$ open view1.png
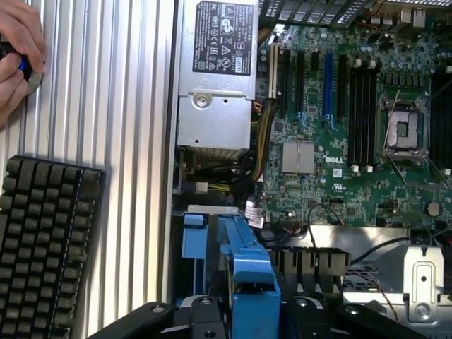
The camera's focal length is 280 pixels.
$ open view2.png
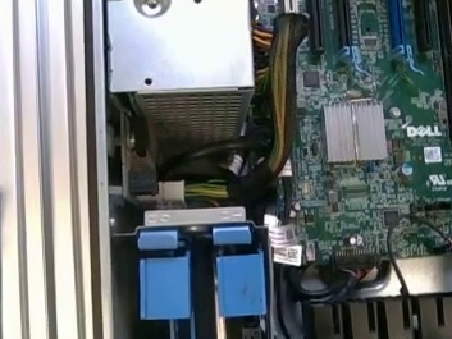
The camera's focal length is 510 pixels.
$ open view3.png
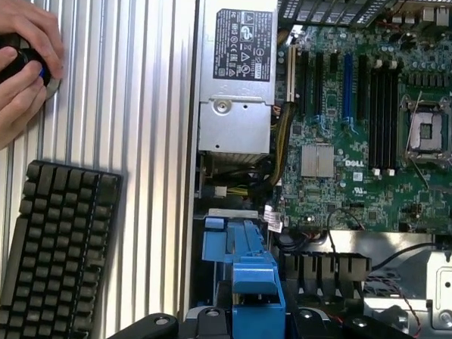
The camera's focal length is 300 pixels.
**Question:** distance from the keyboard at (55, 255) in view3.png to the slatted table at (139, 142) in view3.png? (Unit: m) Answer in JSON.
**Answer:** {"answer_m": 0.183}

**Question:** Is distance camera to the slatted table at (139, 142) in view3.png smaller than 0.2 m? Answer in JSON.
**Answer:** {"answer": false}

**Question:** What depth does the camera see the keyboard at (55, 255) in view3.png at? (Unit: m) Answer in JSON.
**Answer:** {"answer_m": 0.378}

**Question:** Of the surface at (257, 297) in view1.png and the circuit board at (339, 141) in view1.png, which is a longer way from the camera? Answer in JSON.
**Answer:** {"answer": "circuit board at (339, 141) in view1.png"}

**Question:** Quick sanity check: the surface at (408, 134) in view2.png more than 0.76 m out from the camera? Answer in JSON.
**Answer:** {"answer": false}

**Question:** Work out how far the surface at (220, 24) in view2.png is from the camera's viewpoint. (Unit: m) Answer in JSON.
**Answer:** {"answer_m": 0.224}

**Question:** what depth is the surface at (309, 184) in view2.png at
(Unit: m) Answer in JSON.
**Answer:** {"answer_m": 0.360}

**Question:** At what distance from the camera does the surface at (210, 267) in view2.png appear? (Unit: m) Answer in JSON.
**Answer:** {"answer_m": 0.235}

